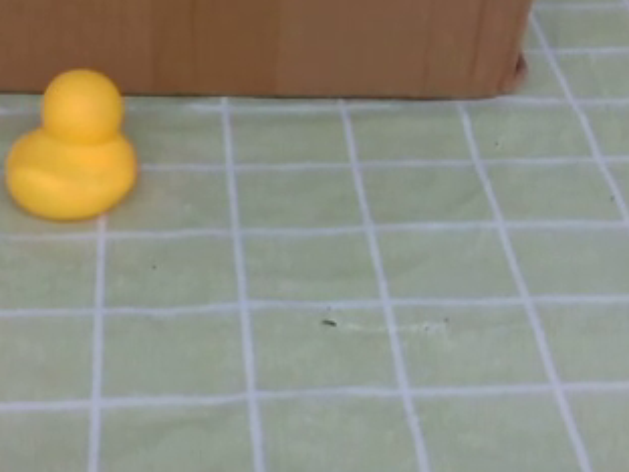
depth to the spot at pixel x=541, y=111: 50.8 cm
the spot at pixel x=216, y=204 vs the spot at pixel x=438, y=412 closest: the spot at pixel x=438, y=412
d(the spot at pixel x=271, y=57, the spot at pixel x=216, y=204): 7.5 cm
